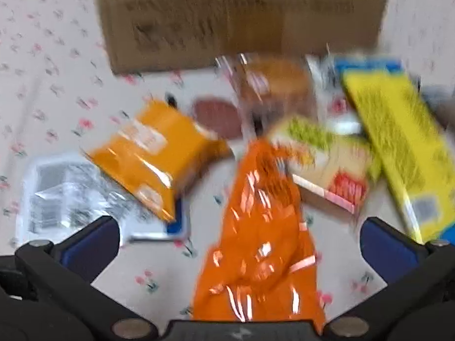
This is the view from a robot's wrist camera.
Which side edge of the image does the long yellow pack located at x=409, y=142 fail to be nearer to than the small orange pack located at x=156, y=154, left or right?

Left

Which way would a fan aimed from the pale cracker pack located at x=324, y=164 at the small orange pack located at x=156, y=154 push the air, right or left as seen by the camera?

Left

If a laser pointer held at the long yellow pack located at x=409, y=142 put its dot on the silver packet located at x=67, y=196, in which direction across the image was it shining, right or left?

Left

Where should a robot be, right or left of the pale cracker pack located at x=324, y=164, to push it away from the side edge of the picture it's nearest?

Right

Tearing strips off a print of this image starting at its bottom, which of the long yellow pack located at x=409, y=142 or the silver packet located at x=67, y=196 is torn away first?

The silver packet

